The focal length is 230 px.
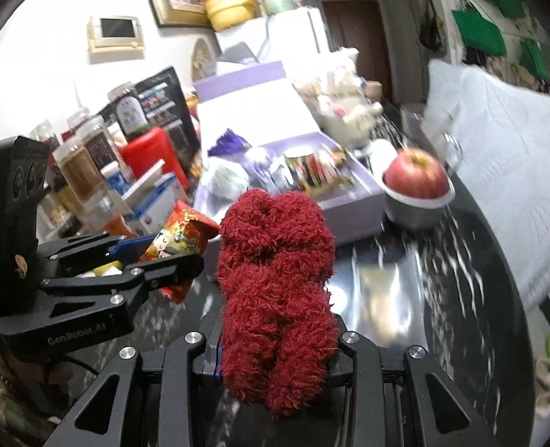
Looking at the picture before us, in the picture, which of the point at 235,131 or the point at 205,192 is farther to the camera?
the point at 235,131

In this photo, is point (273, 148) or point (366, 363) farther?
point (273, 148)

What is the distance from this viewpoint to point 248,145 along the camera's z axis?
388 mm

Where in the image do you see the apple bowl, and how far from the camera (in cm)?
(416, 204), 19.7 cm

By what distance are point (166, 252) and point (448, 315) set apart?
0.813 ft

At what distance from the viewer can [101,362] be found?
18.5 cm

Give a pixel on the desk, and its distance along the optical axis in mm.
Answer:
[442,296], 171 mm

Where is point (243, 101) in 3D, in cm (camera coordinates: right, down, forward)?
(-7.1, -27.9, 45.8)

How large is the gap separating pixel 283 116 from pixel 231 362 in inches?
17.28

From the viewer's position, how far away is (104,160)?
0.30 metres

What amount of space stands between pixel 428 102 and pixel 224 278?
1041 millimetres

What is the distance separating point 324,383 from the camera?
0.201 feet

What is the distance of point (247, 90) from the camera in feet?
1.57

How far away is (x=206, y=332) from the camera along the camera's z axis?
8.0 cm

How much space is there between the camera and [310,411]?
5.13 inches

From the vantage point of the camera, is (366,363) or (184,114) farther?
(184,114)

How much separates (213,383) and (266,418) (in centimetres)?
12.3

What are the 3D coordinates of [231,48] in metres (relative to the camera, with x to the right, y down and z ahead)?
(-0.130, -0.533, 0.527)

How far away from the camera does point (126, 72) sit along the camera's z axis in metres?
0.46
